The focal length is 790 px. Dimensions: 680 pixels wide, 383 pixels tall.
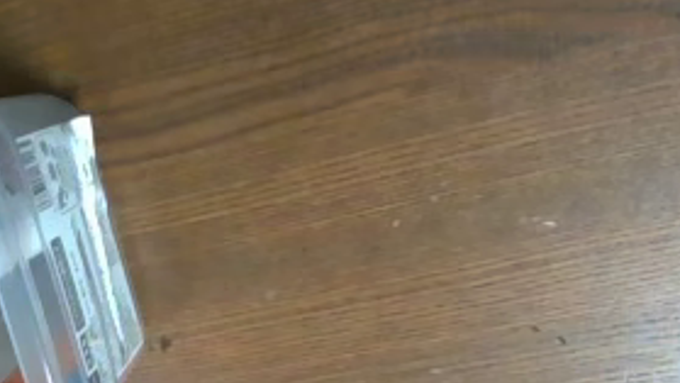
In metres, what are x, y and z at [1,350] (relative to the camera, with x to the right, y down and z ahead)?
(-0.142, 0.066, 0.322)

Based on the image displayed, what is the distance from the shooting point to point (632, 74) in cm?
28.0

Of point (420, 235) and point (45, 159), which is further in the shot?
point (420, 235)

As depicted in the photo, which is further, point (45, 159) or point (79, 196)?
point (79, 196)

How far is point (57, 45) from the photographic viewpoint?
0.960ft

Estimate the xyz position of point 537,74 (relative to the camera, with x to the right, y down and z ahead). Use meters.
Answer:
(0.069, -0.041, 0.282)

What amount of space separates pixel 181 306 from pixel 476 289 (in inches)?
4.53

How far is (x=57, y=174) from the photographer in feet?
0.830

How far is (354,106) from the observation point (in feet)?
0.949

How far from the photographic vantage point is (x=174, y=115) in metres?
0.295

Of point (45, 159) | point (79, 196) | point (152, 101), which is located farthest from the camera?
point (152, 101)

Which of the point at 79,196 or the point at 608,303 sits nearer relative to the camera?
the point at 79,196

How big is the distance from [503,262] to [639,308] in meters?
0.053

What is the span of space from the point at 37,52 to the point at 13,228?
0.343ft

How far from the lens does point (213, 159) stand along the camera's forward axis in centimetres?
29.8

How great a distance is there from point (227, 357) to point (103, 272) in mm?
65

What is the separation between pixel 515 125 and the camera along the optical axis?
0.287 metres

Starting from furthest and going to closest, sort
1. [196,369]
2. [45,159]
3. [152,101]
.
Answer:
[196,369]
[152,101]
[45,159]

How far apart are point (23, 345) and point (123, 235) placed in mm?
95

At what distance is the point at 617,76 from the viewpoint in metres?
0.280

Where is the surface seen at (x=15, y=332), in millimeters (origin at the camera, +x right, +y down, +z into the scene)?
(-90, 39, 215)

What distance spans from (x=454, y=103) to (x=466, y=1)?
0.117 feet

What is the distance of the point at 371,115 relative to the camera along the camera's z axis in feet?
0.951
